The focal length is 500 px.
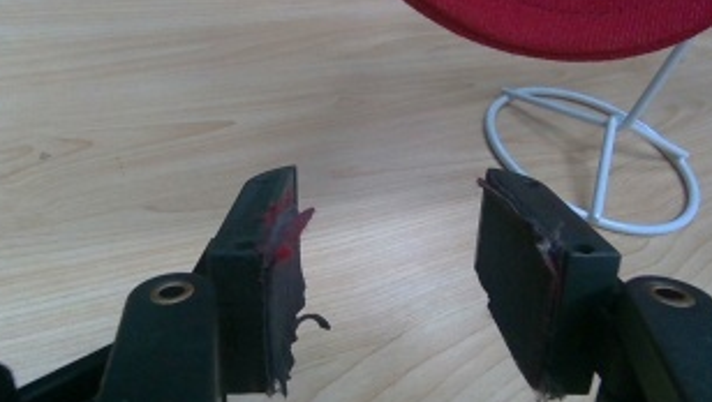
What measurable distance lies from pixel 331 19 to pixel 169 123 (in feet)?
0.580

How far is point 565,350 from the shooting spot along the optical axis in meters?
0.080

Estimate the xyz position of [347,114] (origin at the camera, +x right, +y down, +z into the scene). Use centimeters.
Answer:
(-0.5, -5.2, 30.2)

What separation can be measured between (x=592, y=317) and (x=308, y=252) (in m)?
0.155

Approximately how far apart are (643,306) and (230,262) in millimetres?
58

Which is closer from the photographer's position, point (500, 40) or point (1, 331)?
point (500, 40)

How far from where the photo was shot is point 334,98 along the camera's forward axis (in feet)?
1.020

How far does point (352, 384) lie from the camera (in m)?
0.184

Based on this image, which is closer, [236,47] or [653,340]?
[653,340]

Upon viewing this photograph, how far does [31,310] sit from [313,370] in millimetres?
104

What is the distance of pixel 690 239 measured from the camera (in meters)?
0.285

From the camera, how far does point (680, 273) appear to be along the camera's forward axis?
0.263m

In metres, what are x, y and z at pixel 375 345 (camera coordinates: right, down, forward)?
(0.008, 0.056, 0.197)

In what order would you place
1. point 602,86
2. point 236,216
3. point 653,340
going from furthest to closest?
point 602,86 > point 236,216 > point 653,340

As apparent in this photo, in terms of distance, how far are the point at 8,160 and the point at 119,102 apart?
63mm

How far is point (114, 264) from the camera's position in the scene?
0.198 m

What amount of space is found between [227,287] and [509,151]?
263 millimetres

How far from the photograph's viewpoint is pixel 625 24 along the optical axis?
141 mm

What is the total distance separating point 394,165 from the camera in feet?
0.910

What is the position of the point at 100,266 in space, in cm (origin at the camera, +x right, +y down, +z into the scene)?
(-10.1, 2.6, 19.6)

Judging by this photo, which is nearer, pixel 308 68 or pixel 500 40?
pixel 500 40

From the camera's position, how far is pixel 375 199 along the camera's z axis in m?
0.256

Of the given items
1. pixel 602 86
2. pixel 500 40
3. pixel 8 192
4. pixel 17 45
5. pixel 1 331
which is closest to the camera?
pixel 500 40
